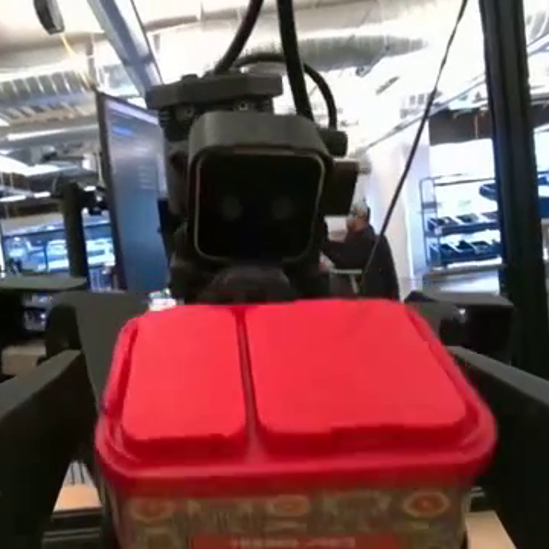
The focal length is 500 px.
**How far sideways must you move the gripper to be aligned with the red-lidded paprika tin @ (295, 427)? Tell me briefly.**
0.3 cm right, approximately.

